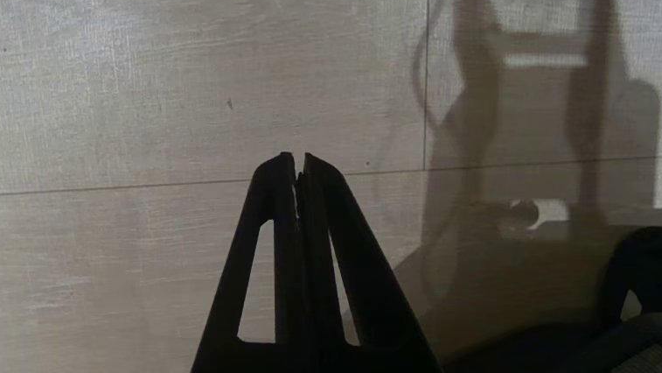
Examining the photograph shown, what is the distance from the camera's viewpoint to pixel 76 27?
42.5 cm

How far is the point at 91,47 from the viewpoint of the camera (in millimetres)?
431

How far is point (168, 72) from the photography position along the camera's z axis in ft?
1.458

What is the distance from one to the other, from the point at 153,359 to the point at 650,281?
1.386 feet

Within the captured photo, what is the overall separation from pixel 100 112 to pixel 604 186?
16.89 inches

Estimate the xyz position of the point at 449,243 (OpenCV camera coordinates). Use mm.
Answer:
(102, 50, 519)

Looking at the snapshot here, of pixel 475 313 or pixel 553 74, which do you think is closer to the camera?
pixel 553 74

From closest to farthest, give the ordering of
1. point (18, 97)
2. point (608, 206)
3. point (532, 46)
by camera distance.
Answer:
point (18, 97) < point (532, 46) < point (608, 206)

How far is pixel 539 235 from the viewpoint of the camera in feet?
1.727

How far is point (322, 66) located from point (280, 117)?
5.2 centimetres

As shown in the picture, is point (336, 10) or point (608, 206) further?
point (608, 206)

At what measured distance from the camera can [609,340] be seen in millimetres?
359

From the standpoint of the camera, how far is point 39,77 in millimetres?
432

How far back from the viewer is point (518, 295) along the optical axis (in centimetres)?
54.1

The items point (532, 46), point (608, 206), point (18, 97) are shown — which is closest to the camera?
point (18, 97)

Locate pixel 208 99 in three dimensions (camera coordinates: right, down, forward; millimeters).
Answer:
(-100, -71, 455)

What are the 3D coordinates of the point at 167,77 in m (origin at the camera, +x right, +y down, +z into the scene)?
(-0.132, -0.088, 0.446)

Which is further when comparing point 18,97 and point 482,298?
point 482,298

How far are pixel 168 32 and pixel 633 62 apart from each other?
1.213 feet

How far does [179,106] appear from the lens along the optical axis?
1.486 ft

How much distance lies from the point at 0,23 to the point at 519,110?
42.3 cm

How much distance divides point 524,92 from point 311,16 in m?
0.183

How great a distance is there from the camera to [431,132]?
48.7 centimetres
